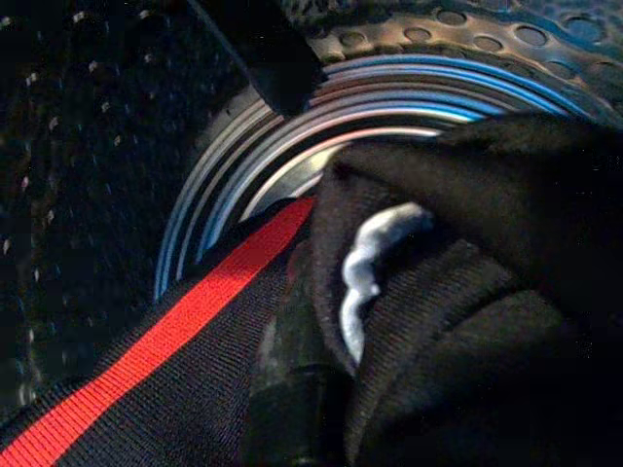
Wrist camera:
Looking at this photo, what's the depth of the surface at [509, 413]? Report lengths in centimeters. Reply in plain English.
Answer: Judging by eye, the surface at [509, 413] is 6.0 cm from the camera.
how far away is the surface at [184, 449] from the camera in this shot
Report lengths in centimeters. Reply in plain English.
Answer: Measured from the camera, the surface at [184, 449] is 8.0 cm away.
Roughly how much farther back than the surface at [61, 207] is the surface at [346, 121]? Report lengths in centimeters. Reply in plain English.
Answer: Relative to the surface at [61, 207], the surface at [346, 121] is further back by 16.3 cm.
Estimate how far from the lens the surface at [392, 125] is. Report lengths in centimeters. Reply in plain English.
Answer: Seen from the camera, the surface at [392, 125] lies at a depth of 47.7 cm.
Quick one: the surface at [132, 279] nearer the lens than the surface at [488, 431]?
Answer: no
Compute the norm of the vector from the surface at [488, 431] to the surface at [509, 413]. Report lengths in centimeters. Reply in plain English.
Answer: The segment joining the surface at [488, 431] and the surface at [509, 413] has a length of 0.5 cm.
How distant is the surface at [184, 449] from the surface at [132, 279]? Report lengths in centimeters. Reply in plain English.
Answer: The segment joining the surface at [132, 279] and the surface at [184, 449] has a length of 40.8 cm.
